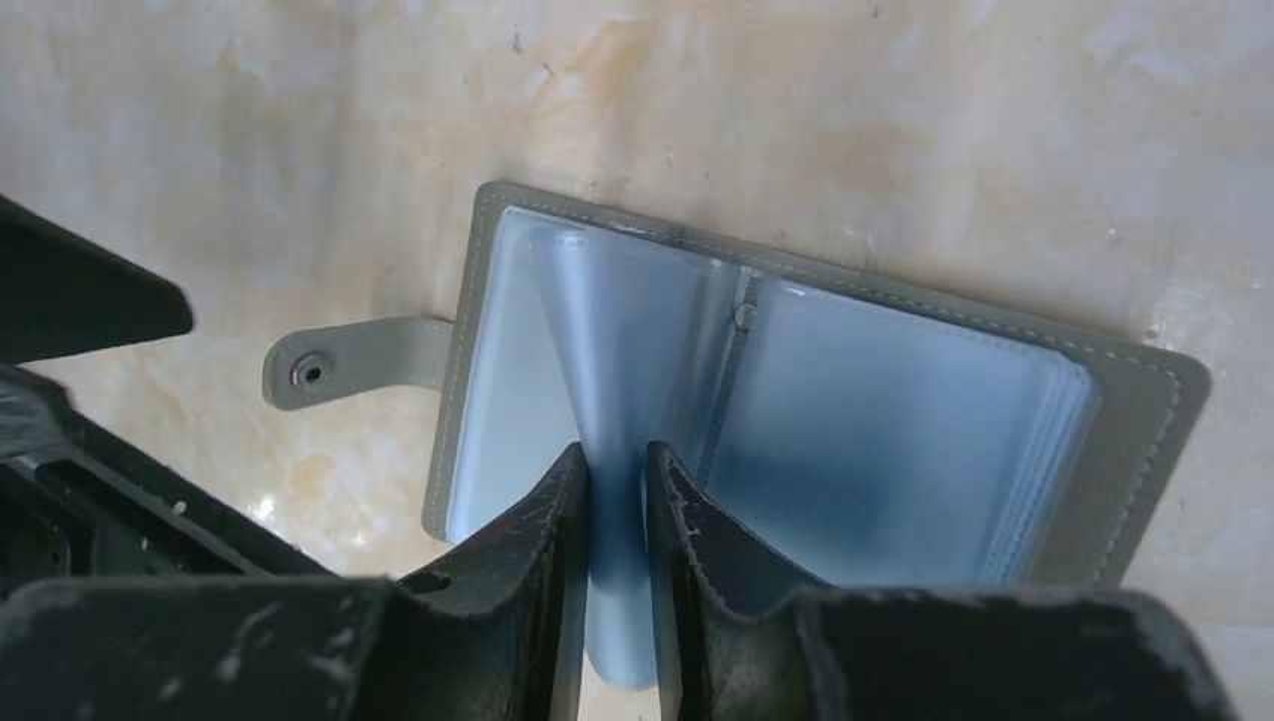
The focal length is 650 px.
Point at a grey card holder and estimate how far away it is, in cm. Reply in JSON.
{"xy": [935, 439], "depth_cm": 13.3}
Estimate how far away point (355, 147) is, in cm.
19.3
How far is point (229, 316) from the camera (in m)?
0.227
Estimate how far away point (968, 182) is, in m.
0.128
